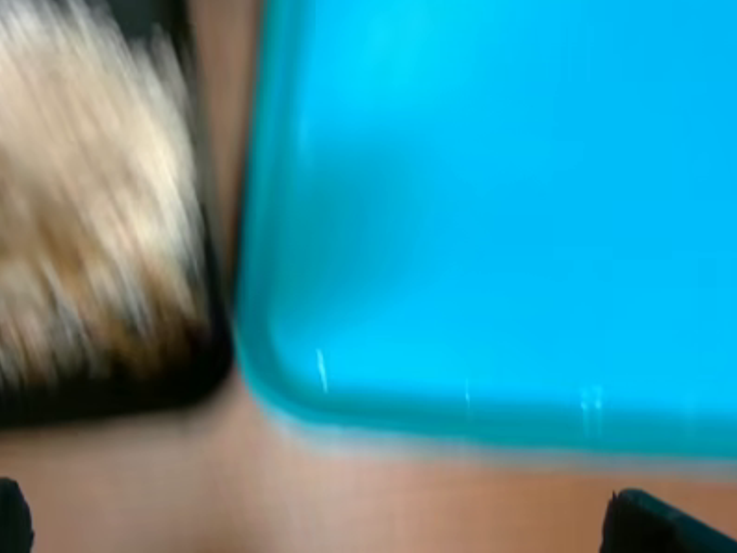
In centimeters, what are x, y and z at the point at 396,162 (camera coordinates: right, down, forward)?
(1.0, -4.4, 23.8)

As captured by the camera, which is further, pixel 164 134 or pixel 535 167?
pixel 535 167

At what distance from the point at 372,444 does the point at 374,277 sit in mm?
85

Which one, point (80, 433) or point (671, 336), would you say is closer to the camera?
point (80, 433)

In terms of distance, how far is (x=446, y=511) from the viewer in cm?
30.6

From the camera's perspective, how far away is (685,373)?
0.300 meters

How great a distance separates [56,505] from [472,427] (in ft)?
0.641

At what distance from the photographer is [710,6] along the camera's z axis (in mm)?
241

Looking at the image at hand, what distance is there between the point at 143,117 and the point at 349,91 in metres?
0.075

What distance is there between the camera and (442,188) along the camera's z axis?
9.66 inches

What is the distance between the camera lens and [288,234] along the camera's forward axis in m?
0.240

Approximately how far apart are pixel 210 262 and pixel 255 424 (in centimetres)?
8.0

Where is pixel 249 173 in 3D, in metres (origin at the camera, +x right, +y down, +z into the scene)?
(-0.044, -0.038, 0.222)

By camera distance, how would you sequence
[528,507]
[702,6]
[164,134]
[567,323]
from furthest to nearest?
[528,507]
[567,323]
[702,6]
[164,134]

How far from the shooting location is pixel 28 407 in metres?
0.233

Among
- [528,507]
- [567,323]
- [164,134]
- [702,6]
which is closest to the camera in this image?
[164,134]

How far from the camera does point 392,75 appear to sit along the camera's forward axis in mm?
227

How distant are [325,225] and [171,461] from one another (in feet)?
0.428

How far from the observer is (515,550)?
32.3cm

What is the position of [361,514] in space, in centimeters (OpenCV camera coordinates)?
(-0.4, 11.9, 29.7)

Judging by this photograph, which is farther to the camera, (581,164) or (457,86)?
(581,164)

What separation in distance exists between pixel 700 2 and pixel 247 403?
240 millimetres

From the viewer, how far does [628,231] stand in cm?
26.8
